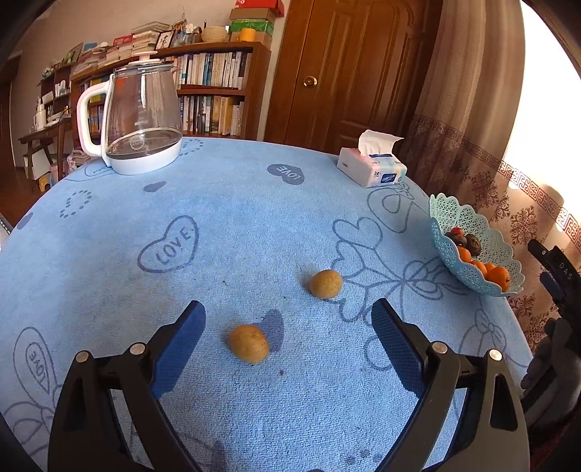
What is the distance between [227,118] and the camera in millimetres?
1004

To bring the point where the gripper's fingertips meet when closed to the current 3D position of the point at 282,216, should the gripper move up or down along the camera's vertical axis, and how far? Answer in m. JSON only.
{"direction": "up", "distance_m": 0.062}

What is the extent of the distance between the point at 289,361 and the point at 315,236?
0.477 ft

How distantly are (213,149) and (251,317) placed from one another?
1.142ft

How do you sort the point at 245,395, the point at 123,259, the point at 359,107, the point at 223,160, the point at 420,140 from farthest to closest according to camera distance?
the point at 359,107, the point at 420,140, the point at 223,160, the point at 123,259, the point at 245,395

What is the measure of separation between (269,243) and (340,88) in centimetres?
117.1

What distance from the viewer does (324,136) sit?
117.8 cm

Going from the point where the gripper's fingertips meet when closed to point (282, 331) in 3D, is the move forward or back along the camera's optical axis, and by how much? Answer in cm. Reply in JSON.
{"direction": "forward", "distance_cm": 3.1}

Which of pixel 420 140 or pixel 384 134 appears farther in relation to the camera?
pixel 420 140

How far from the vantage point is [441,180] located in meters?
0.766

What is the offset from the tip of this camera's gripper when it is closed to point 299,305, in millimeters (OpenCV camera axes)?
(10, 21, 52)

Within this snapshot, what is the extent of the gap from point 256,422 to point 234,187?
277 mm

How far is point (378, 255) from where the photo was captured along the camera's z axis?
249mm

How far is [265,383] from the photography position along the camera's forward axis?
127 mm

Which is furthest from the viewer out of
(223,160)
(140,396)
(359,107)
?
(359,107)

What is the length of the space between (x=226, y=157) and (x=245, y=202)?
0.500 ft

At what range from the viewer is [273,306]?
17.7 centimetres

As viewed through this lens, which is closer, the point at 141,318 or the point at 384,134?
the point at 141,318

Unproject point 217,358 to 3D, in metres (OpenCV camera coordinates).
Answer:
(-0.049, 0.083, 0.134)

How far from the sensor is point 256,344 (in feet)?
0.424

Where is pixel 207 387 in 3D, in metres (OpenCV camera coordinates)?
(-0.053, 0.097, 0.116)

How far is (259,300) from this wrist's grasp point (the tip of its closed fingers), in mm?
56

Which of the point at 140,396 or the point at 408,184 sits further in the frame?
the point at 408,184

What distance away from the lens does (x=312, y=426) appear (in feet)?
0.352

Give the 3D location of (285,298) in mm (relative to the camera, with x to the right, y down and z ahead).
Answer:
(-3, 50, 185)

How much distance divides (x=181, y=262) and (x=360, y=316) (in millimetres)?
169

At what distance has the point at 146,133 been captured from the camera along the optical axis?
0.270 m
